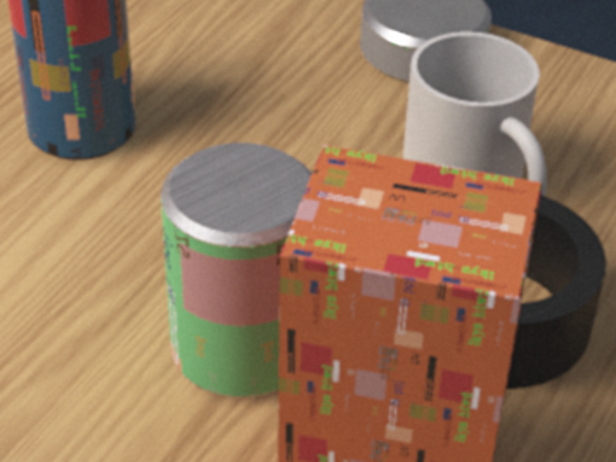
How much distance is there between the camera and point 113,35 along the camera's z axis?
2.554 feet

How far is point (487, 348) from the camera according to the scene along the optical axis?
0.526 meters

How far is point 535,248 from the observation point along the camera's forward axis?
0.741 m

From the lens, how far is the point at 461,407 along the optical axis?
55.2cm

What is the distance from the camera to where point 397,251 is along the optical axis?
52.3 cm

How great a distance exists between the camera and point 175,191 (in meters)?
0.635

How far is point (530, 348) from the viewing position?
0.676m

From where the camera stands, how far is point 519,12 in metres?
2.171

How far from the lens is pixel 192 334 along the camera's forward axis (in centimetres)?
66.3
